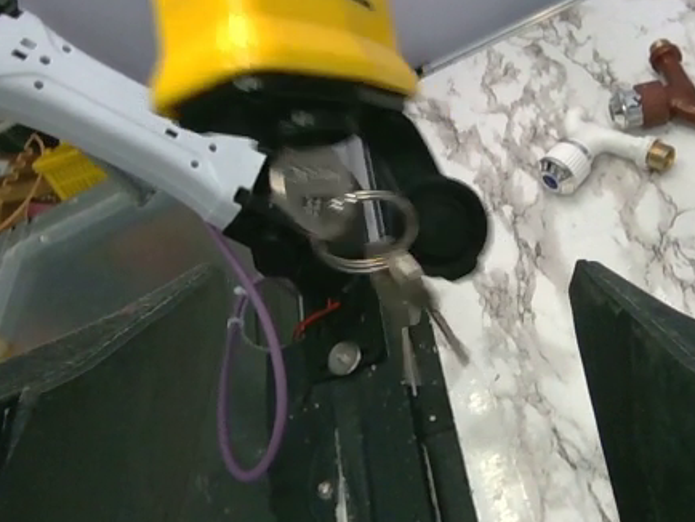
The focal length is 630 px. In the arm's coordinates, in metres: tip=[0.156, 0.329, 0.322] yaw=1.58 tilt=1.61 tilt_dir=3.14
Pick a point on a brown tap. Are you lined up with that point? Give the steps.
Brown tap: pixel (650, 103)
Where the gripper would land, going straight down: (399, 277)
Gap right in the picture ≈ 0.099 m
Gap up in the picture ≈ 0.315 m
Picture right, in the arm's axes = (cos(yaw), sin(yaw)) = (cos(1.58), sin(1.58)) = (-0.009, 1.000)
Picture up, in the arm's axes = (-sin(yaw), cos(yaw)) = (-1.000, -0.009)
Move = gap right · picture right + gap up · picture up = 0.099 · (-0.009, 1.000) + 0.315 · (-1.000, -0.009) = (-0.316, 0.096) m
Target = tip + move = (0.156, 0.329) + (-0.316, 0.096) = (-0.160, 0.425) m
Distance to move = √((-0.316)² + 0.096²) = 0.330 m
Lined up (within 0.02 m)? 0.330 ≥ 0.02, so no
